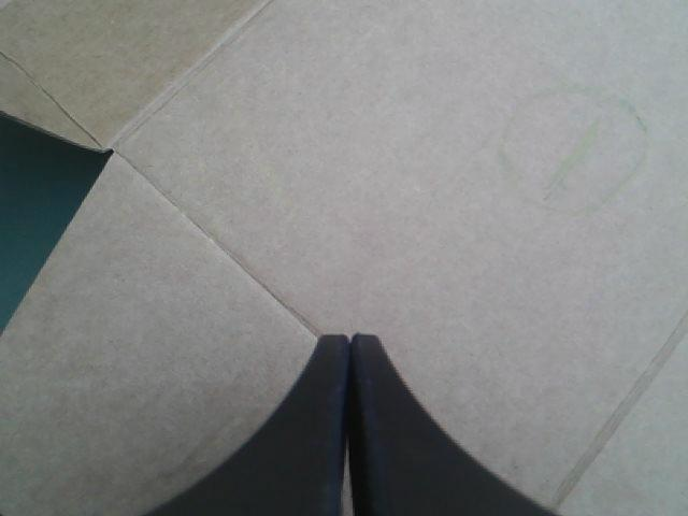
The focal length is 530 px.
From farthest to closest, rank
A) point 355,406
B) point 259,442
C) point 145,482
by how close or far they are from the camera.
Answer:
point 145,482
point 355,406
point 259,442

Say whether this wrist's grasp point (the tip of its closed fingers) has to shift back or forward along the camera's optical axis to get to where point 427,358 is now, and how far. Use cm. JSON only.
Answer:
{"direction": "forward", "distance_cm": 5.1}

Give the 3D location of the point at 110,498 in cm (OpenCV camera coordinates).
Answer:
(-7.2, 8.2, 16.5)

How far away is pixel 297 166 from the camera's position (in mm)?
194

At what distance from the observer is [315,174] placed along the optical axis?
0.632 feet

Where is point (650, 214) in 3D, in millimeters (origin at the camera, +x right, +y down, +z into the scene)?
(106, -6, 185)

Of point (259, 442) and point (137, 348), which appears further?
point (137, 348)

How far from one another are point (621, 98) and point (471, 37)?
0.06 metres

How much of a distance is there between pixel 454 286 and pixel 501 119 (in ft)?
0.21

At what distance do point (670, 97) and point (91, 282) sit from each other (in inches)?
8.54

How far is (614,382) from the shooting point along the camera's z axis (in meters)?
0.17

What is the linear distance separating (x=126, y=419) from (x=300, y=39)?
15.0 cm

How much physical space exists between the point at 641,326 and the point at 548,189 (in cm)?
5.4

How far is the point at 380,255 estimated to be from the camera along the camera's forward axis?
0.603ft

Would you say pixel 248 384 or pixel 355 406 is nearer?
pixel 355 406

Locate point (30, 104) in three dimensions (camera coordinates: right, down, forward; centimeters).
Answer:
(-11.7, -4.8, 20.1)

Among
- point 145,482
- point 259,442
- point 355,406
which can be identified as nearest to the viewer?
point 259,442

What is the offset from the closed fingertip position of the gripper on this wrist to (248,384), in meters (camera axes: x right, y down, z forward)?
(-0.032, 0.017, 0.050)

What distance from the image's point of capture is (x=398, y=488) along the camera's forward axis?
0.07 meters

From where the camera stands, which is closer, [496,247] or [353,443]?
[353,443]

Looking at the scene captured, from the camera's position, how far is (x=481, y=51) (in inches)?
8.05

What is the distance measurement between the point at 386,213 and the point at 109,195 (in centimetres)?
9.9

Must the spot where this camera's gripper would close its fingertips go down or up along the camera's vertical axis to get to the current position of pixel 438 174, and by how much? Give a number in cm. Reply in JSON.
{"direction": "up", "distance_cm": 5.3}

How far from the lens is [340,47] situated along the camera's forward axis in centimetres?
20.7

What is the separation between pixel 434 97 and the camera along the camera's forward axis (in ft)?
0.66

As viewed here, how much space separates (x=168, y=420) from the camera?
0.17 meters

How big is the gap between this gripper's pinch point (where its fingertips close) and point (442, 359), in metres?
0.06
